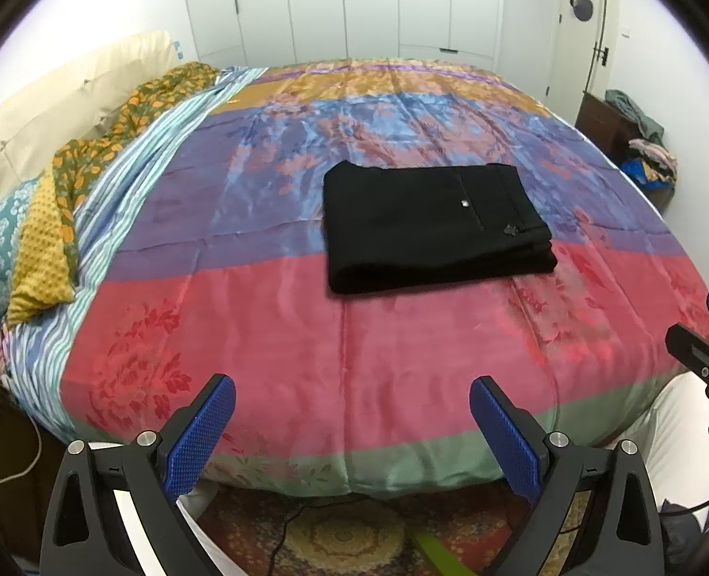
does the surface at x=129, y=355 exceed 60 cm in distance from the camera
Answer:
No
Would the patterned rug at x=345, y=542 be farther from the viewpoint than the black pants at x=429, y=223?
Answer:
Yes
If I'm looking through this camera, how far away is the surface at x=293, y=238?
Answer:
Approx. 38.6 cm
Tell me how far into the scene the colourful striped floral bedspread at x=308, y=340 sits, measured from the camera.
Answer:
Approx. 28.9 cm
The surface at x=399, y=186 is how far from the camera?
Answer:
Approx. 40.6 cm
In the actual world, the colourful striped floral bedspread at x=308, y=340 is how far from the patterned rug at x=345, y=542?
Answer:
Approx. 54.4 cm
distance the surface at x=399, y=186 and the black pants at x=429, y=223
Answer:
Approx. 9.8 cm
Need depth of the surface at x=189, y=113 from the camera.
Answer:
Approx. 70.5 cm
